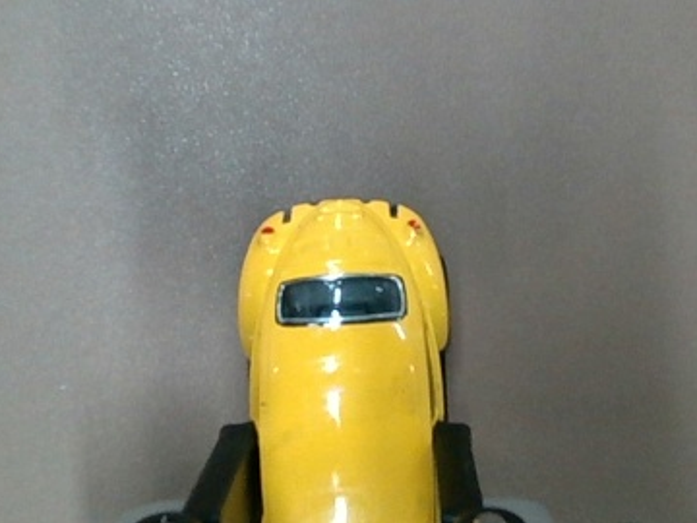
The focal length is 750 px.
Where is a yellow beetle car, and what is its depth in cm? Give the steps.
Position in the image: (341, 314)
Edge pixels: (256, 424), (432, 424)
Span in pixels = 432 - 256 = 176 px
True span ≈ 3.6 cm
Depth = focal length * true span / span in pixels = 750 * 3.6 / 176 = 15.3 cm
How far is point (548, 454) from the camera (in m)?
0.19
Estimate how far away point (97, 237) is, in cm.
17.9
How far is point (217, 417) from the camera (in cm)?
18.1
